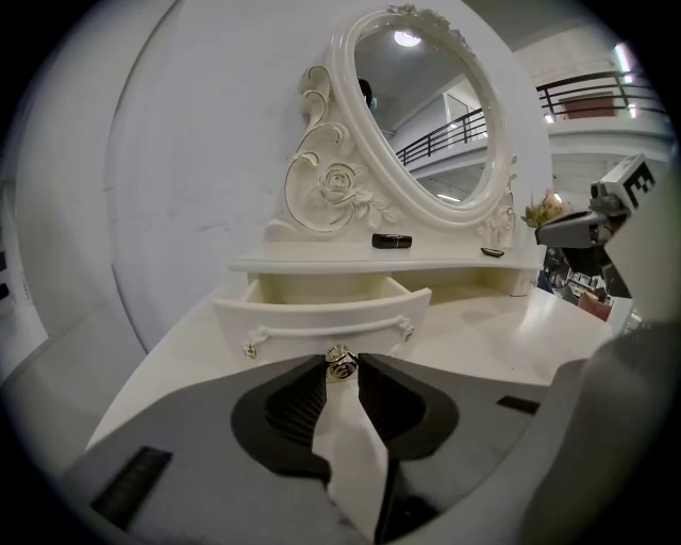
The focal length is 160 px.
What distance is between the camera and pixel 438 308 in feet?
0.827

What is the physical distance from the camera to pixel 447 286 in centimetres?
33.6

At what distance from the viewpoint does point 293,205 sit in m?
0.243

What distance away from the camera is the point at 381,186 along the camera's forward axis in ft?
0.861

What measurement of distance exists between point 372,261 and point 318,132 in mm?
232

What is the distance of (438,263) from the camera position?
18.9 centimetres

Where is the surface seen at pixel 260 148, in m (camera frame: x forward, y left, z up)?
(0.220, 0.141, 0.217)

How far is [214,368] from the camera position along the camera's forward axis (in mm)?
117

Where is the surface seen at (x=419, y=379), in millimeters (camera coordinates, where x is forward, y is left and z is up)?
(61, -36, -49)

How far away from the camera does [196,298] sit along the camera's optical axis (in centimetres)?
28.5

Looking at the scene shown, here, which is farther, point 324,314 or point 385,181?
point 385,181

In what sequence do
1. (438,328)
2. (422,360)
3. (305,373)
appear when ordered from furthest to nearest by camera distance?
(438,328) > (422,360) > (305,373)

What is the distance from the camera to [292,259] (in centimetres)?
16.2

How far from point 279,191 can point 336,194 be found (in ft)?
0.315

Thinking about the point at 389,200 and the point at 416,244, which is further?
the point at 416,244

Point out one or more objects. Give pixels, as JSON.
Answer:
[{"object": "metal knob", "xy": [341, 363]}]

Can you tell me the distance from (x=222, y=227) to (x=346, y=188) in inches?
9.35

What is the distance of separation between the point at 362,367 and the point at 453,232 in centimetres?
37.0
